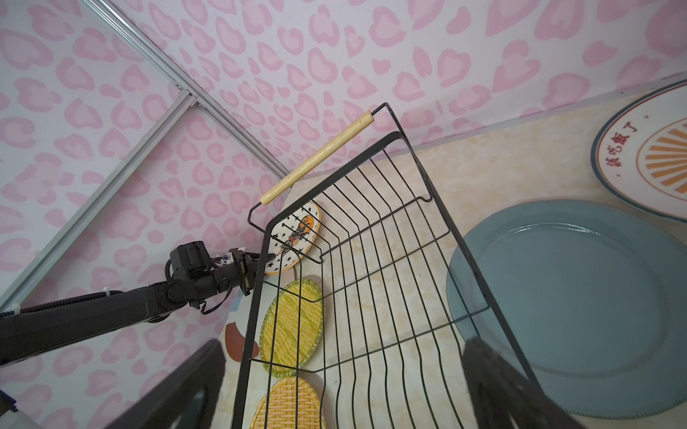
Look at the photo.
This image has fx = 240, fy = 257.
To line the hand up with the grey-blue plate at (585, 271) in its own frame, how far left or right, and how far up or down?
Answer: The gripper should go 28.1 cm right and 8.8 cm down.
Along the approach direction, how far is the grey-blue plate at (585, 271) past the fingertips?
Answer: 15.3 cm more.
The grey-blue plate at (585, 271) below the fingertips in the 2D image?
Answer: No.
